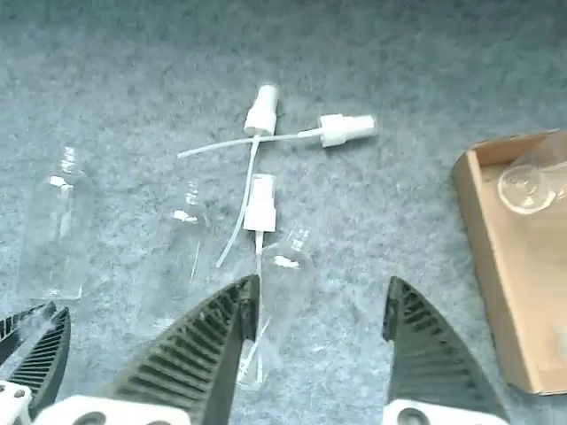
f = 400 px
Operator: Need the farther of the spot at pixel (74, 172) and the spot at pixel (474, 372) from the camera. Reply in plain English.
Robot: The more distant is the spot at pixel (74, 172).
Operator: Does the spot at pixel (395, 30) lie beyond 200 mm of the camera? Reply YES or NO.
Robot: YES
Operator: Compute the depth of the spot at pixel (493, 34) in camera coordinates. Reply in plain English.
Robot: 321 mm from the camera.
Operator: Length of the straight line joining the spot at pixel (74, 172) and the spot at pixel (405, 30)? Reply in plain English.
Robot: Straight line: 292 mm.
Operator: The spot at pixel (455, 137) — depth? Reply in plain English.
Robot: Estimated at 304 mm.
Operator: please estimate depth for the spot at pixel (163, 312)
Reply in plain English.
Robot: It's 293 mm away.
